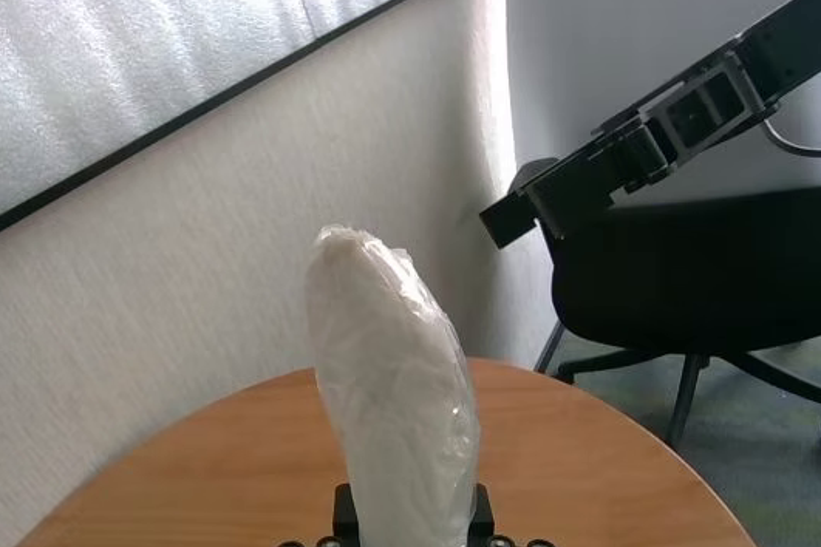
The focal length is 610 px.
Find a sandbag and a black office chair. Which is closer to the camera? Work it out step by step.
Sandbag: pixel (396, 421), depth ≈ 15.0 cm
Black office chair: pixel (721, 272), depth ≈ 97.8 cm
Comparison: 15.0 < 97.8
Closer to the camera: sandbag
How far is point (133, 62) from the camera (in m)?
0.583
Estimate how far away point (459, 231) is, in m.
1.228
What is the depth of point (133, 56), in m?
0.582
